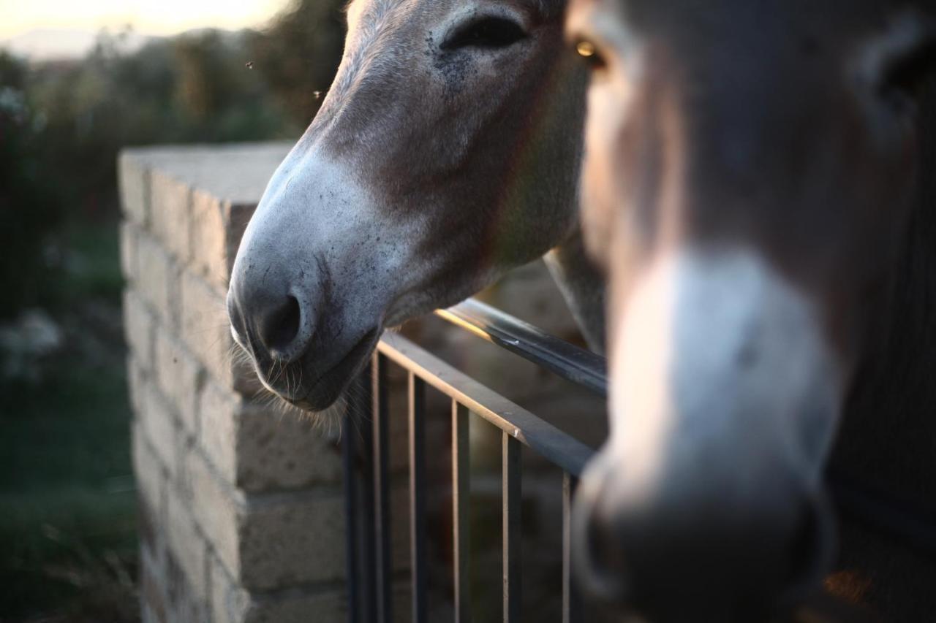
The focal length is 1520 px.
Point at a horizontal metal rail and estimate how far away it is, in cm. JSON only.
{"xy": [490, 404], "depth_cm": 230.8}
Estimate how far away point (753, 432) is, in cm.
162.8
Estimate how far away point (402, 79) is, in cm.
250.7
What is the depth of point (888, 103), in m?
1.785
